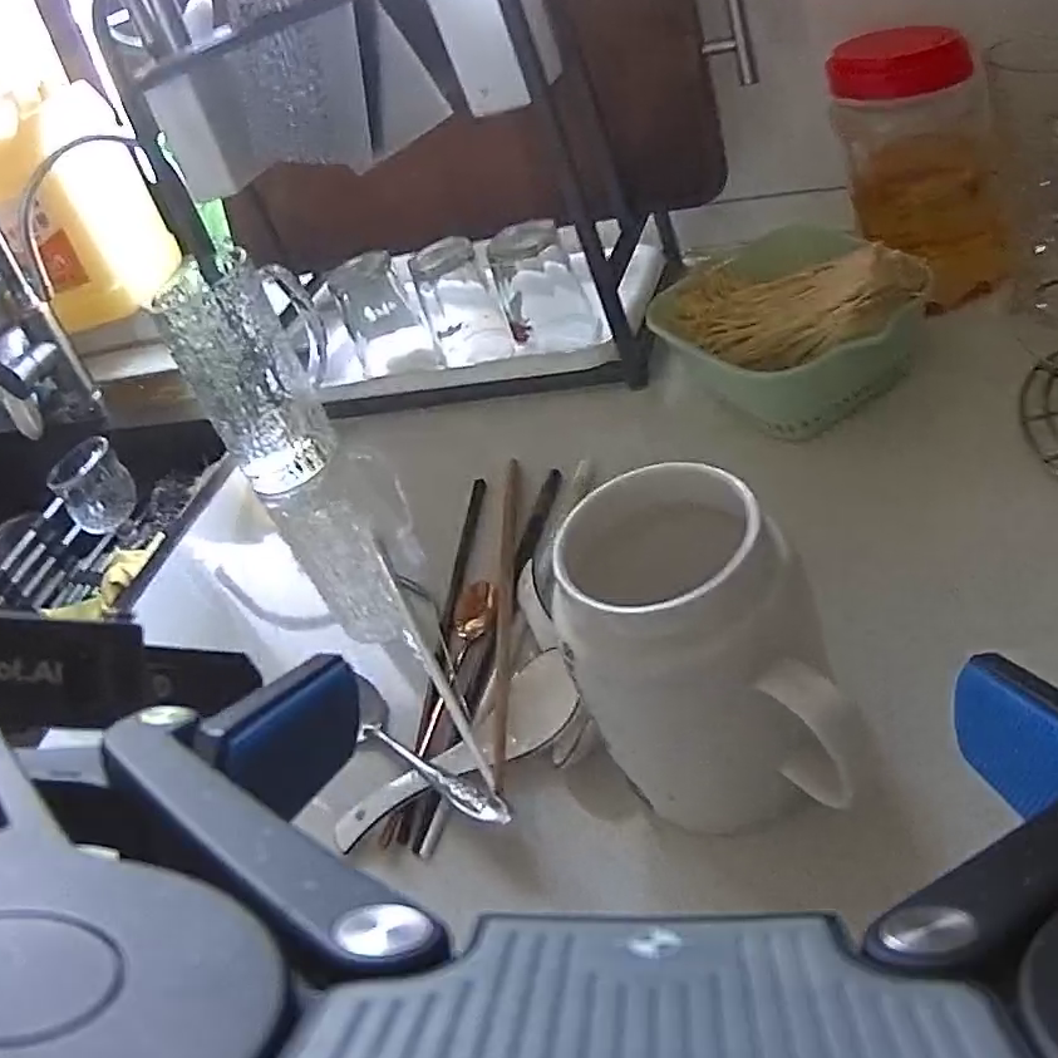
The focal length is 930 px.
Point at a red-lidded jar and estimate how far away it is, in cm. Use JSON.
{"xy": [911, 124], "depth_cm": 51.9}
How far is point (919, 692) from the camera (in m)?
0.364
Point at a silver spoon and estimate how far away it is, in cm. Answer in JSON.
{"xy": [472, 800], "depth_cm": 35.6}
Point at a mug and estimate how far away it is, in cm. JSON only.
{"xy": [660, 561], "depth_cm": 32.5}
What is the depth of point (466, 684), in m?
0.432
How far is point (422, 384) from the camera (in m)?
0.647
